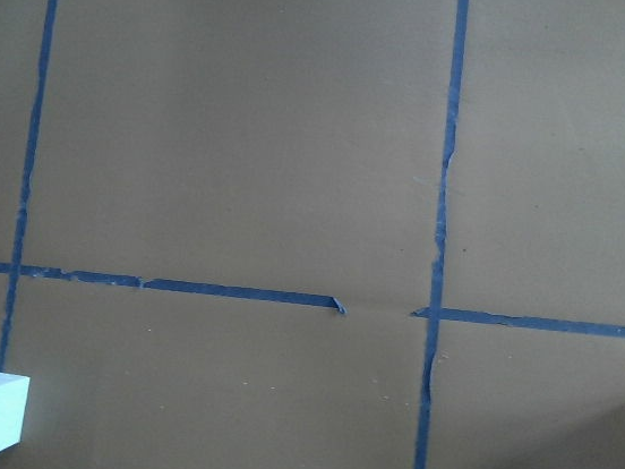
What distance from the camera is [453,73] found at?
1.547ft

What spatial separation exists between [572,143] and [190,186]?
0.346 meters

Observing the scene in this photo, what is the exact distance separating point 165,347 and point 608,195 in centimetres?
41.5

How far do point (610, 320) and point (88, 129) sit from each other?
19.80 inches

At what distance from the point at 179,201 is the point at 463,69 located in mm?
288

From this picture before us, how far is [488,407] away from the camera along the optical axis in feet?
1.475

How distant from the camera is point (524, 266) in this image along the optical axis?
1.492ft

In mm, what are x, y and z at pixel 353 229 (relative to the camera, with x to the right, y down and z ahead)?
(37, -5, 471)

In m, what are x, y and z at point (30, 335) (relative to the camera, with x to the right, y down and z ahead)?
(-0.265, 0.095, 0.495)

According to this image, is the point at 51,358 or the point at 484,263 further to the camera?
the point at 51,358

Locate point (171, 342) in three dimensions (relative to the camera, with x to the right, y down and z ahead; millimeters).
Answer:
(-128, 98, 481)

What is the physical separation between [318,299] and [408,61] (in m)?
0.232

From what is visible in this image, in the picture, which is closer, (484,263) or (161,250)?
(484,263)

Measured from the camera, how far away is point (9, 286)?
1.640ft

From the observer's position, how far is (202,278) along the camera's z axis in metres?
0.482

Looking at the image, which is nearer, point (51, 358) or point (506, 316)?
point (506, 316)

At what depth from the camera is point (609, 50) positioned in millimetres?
460

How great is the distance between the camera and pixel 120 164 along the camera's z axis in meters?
0.497

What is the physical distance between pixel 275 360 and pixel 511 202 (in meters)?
0.251

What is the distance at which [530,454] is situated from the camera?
44.4cm

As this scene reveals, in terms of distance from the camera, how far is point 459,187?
1.524 feet
